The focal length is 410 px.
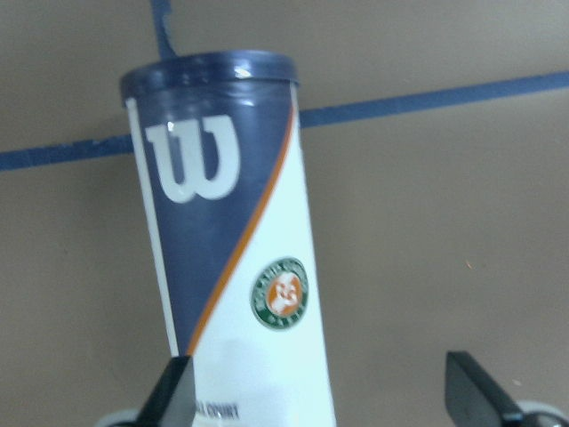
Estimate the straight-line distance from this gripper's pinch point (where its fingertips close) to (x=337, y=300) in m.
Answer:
0.083

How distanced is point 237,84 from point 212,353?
0.100m

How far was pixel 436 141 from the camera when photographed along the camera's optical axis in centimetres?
23.7

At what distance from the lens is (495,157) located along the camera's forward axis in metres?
0.242

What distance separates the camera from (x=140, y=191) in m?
0.219

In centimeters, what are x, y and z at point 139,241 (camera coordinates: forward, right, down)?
(22.2, -7.9, 1.4)

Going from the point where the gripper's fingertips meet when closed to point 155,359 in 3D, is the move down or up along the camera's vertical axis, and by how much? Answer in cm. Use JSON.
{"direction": "down", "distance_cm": 2.3}

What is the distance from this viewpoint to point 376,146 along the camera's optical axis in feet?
0.763

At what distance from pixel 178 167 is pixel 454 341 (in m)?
0.201

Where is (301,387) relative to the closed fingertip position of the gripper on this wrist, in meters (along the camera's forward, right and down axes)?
(0.011, -0.005, 0.014)

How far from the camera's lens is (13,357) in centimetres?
22.1

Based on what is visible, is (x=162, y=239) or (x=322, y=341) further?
(x=322, y=341)

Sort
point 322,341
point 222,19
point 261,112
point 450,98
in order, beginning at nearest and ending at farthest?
point 261,112 < point 322,341 < point 222,19 < point 450,98

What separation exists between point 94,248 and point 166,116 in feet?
0.358

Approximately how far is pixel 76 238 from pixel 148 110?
0.106 m

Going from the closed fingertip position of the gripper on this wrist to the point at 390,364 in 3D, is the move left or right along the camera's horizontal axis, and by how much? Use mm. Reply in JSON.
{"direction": "right", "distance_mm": 51}

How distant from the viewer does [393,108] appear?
0.758 ft

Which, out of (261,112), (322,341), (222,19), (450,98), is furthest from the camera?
(450,98)

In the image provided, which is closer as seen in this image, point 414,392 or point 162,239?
point 162,239

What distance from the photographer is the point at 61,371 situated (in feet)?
0.738

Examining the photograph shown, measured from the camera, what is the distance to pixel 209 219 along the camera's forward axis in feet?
0.490

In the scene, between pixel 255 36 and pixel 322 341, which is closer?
pixel 322 341

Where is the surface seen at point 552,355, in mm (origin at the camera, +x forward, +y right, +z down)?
(264, 171, 90)

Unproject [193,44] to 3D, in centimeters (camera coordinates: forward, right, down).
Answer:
(21.3, -4.8, -8.9)

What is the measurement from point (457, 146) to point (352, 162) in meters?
0.063

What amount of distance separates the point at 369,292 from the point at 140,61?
0.177 m

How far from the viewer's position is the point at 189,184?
0.484 feet
